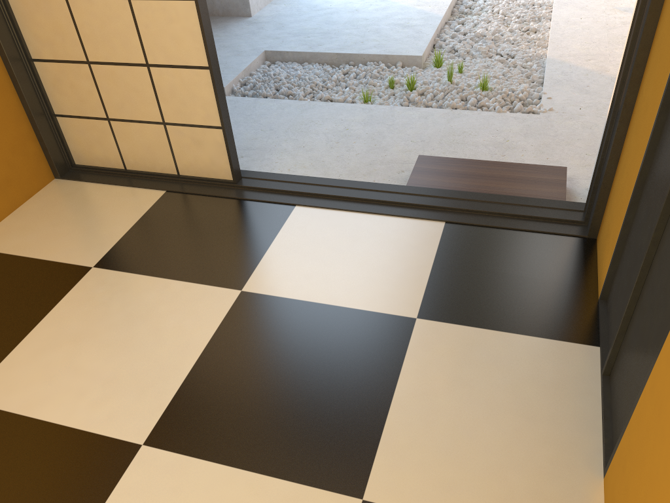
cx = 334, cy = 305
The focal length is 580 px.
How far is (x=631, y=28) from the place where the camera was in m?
1.88

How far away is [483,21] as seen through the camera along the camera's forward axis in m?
4.70

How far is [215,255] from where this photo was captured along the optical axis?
234 centimetres

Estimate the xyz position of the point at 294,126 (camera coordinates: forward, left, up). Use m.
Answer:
(3.47, 0.24, 1.08)

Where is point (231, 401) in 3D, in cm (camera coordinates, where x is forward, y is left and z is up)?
(177, 32, -29)

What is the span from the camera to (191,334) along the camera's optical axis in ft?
6.58

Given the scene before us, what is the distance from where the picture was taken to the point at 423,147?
316cm

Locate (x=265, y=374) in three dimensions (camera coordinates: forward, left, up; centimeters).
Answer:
(184, 22, -22)

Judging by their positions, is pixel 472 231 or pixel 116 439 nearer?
pixel 116 439

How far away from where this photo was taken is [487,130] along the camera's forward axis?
3.26 m

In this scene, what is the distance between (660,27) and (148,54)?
1.89 metres

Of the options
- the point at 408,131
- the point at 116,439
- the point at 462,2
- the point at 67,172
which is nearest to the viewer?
the point at 116,439

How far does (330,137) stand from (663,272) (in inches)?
91.9

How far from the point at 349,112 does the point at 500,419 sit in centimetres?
247

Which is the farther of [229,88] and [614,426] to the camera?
[229,88]

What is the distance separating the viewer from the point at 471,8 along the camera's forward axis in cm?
509

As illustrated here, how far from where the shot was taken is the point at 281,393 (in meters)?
1.78

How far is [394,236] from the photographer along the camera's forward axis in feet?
7.70

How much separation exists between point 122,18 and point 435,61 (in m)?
2.37

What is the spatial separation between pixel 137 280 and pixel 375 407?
1.11 metres

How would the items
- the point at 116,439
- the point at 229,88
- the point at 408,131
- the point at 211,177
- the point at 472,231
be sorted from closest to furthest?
the point at 116,439 < the point at 472,231 < the point at 211,177 < the point at 408,131 < the point at 229,88

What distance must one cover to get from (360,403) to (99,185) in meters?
1.88

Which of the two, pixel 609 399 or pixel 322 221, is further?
pixel 322 221
